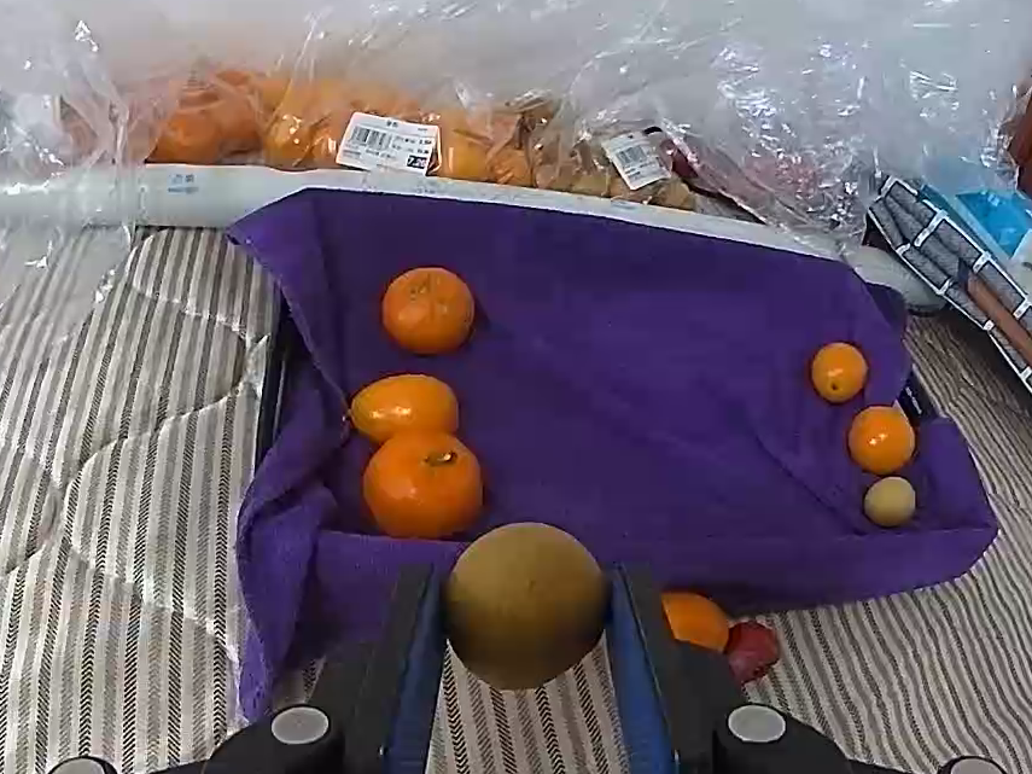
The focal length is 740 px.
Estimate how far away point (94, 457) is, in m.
0.265
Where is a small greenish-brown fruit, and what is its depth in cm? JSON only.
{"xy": [525, 594], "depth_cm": 10.9}
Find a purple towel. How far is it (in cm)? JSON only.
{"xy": [633, 371], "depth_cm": 35.6}
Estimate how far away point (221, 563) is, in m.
0.249
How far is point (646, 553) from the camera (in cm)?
25.2
